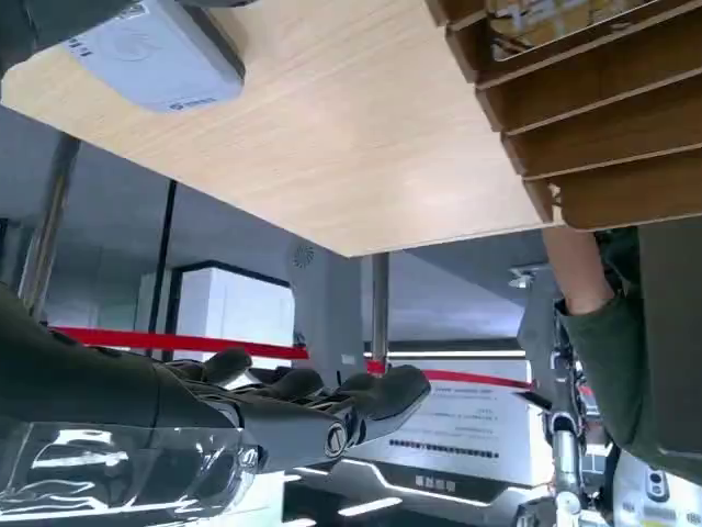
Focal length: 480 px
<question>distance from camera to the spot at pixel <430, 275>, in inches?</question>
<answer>154.5 in</answer>
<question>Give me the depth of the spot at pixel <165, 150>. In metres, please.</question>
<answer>0.436 m</answer>
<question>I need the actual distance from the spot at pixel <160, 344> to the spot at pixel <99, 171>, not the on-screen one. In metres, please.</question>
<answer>1.310 m</answer>
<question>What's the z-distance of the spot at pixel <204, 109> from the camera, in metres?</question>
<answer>0.371 m</answer>
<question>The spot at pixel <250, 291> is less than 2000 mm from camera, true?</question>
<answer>no</answer>
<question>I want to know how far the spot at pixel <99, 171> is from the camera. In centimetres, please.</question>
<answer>225.5 cm</answer>
